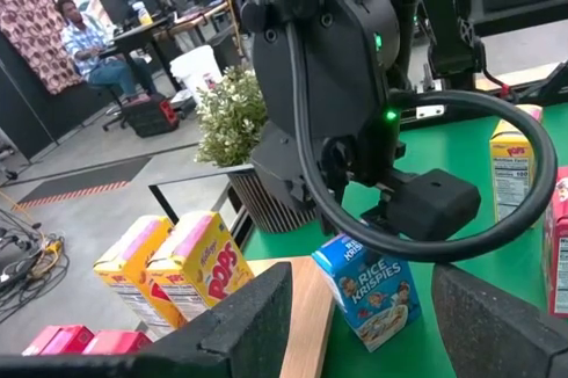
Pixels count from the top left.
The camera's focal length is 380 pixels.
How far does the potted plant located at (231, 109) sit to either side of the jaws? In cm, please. left 13.6 cm
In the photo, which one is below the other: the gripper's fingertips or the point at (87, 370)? the point at (87, 370)
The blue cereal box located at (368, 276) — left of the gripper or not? no
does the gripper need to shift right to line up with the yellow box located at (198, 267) no
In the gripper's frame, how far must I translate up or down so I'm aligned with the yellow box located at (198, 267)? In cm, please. down 10.3 cm
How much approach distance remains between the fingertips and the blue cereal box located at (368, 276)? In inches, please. 7.8 in
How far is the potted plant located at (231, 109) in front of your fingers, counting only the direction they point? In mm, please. 396 mm
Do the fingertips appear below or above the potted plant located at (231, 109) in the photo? below
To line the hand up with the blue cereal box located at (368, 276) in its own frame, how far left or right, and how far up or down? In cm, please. right 2.4 cm / down 11.2 cm
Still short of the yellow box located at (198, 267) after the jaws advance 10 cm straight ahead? yes
